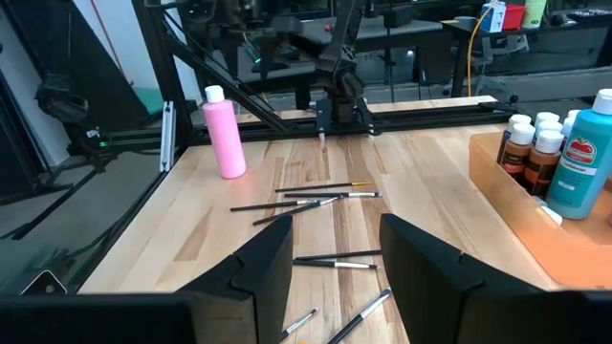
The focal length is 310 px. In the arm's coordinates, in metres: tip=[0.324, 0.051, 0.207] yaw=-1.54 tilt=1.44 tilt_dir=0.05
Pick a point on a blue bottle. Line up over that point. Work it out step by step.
Blue bottle: pixel (585, 163)
Spot straight below the gripper: below the picture
Error right in the picture ≈ 0.303 m
Error up in the picture ≈ 0.243 m
Picture right, in the arm's axes = (cos(yaw), sin(yaw)) = (cos(-1.54), sin(-1.54)) = (0.031, -1.000)
Picture up, in the arm's axes = (-sin(yaw), cos(yaw)) = (1.000, 0.031)
Move = error right * picture right + error up * picture up = 0.303 * (0.031, -1.000) + 0.243 * (1.000, 0.031) = (0.252, -0.295) m
New position = tip + move = (0.324, 0.051) + (0.252, -0.295) = (0.576, -0.244) m
Length of the move = sqrt(0.252^2 + (-0.295)^2) = 0.388 m
Already lined up (within 0.02 m)? 0.388 >= 0.02, so no
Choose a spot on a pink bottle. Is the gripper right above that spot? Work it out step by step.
Pink bottle: pixel (220, 115)
Spot straight below the gripper: below the picture
Error right in the picture ≈ -0.172 m
Error up in the picture ≈ 0.401 m
Picture right, in the arm's axes = (cos(yaw), sin(yaw)) = (cos(-1.54), sin(-1.54)) = (0.031, -1.000)
Picture up, in the arm's axes = (-sin(yaw), cos(yaw)) = (1.000, 0.031)
Move = error right * picture right + error up * picture up = -0.172 * (0.031, -1.000) + 0.401 * (1.000, 0.031) = (0.396, 0.184) m
New position = tip + move = (0.324, 0.051) + (0.396, 0.184) = (0.720, 0.235) m
Length of the move = sqrt(0.396^2 + 0.184^2) = 0.437 m
Lined up (within 0.02 m)? 0.437 >= 0.02, so no
